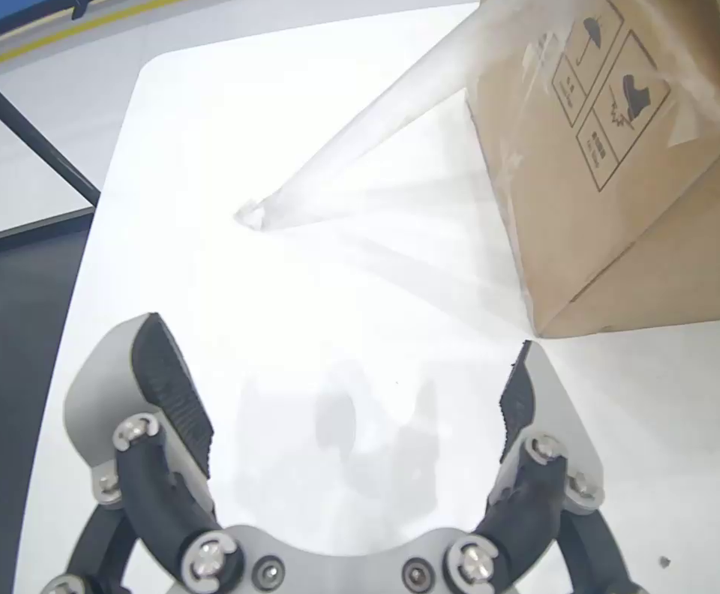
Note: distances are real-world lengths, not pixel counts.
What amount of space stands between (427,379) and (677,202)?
6.00 inches

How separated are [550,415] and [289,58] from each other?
43.4 cm

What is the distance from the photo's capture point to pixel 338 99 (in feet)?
1.168

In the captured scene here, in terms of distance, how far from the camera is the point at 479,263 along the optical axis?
263 mm

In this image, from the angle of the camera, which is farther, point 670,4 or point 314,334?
point 314,334

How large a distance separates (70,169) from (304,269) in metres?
0.512

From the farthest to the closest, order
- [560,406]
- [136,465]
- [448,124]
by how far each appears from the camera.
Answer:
[448,124] → [560,406] → [136,465]

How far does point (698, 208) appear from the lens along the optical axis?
0.120m

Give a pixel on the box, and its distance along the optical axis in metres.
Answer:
[641, 139], 0.128 metres

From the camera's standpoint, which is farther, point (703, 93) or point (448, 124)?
point (448, 124)

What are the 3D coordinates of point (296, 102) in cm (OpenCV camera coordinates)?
(-6.3, -19.2, 36.0)

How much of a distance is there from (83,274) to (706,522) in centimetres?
46.5

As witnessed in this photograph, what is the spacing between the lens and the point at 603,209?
0.512ft

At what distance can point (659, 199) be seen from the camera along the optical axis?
0.124 m

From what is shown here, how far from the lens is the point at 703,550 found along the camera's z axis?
17.5 centimetres

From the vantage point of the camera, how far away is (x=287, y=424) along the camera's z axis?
8.83 inches

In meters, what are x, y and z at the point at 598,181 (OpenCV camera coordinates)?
(0.101, -0.049, 0.157)

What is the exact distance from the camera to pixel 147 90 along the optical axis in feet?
1.293
